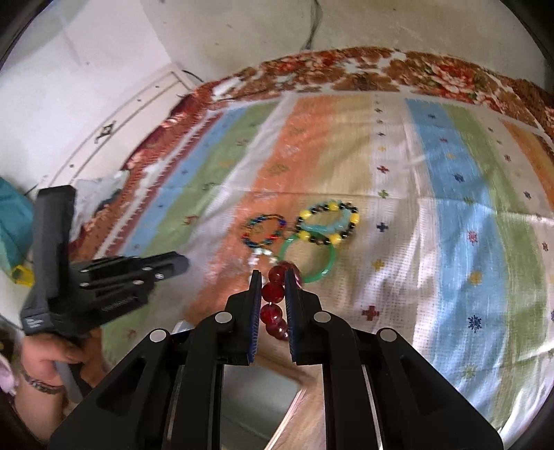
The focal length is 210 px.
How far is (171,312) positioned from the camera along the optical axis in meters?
0.277

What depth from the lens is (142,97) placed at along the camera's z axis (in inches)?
32.27

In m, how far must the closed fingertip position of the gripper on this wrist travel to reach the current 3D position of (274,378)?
0.083

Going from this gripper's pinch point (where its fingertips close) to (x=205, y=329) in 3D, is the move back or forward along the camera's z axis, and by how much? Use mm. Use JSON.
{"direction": "back", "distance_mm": 60}

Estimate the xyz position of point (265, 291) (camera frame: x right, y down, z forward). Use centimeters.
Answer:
(-0.6, 3.7, 11.8)

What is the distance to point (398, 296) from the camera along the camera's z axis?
20.2cm

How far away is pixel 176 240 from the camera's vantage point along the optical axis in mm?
367

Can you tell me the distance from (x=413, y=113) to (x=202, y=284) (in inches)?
23.25

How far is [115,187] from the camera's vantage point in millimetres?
615

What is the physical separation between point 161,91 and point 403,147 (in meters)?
1.222

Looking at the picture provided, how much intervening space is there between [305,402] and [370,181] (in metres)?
0.315

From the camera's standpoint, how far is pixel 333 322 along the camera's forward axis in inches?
2.96

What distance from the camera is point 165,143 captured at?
71.6cm

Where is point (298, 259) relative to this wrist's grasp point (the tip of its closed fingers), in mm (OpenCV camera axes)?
(29, 6, 147)

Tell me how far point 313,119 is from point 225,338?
52.1 cm

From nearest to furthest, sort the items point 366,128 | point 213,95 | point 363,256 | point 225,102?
1. point 363,256
2. point 366,128
3. point 225,102
4. point 213,95

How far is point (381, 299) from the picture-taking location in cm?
20.8

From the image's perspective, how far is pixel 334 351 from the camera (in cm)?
6.0

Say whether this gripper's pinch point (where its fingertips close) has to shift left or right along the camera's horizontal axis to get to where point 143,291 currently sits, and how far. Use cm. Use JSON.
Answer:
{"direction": "left", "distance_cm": 10.0}

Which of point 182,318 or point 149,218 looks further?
point 149,218

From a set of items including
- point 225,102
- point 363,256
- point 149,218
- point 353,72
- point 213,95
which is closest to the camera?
point 363,256

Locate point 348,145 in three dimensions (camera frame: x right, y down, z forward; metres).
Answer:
(0.142, -0.160, 0.380)

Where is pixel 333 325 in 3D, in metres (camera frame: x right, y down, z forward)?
(0.022, 0.038, 0.074)

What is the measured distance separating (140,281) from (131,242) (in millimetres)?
368

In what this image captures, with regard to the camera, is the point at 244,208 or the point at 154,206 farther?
the point at 154,206

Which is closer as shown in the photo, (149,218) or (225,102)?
(149,218)

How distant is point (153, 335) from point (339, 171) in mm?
346
